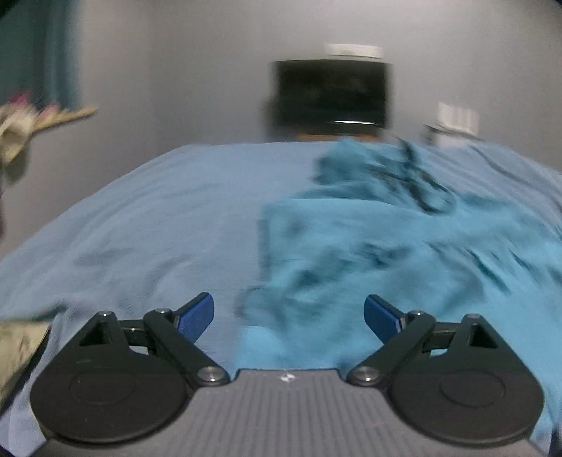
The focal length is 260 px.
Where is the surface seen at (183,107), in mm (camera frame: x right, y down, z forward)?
(-916, -1158, 2024)

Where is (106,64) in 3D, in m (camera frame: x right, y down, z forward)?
(-1.374, -1.314, 1.328)

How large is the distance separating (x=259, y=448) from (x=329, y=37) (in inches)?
87.13

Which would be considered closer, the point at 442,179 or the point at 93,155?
the point at 442,179

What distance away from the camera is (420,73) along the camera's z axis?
5.032 feet

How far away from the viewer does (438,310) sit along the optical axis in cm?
20.8

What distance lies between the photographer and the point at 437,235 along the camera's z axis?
1.128 feet

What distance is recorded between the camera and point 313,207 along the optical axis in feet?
1.169

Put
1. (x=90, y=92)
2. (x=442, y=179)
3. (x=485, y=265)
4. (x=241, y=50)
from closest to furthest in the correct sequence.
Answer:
1. (x=485, y=265)
2. (x=442, y=179)
3. (x=90, y=92)
4. (x=241, y=50)

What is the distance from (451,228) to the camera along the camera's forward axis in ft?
1.200

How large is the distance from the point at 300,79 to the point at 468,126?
1.379m

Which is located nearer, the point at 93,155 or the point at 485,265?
the point at 485,265

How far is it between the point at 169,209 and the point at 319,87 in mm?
1684

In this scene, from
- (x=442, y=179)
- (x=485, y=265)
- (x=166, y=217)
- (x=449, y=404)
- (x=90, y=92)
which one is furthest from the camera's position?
(x=90, y=92)

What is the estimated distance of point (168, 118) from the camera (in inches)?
82.02

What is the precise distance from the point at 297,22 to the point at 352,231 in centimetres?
207.3

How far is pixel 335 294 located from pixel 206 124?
224.3 centimetres

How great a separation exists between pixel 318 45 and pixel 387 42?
537 mm

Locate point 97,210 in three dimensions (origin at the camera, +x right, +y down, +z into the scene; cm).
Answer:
(-45.3, -6.5, 51.5)

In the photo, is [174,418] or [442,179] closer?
[174,418]

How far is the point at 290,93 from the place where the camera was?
178.2cm

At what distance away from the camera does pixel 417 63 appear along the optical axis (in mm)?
1499

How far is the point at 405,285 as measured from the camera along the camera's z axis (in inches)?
9.24
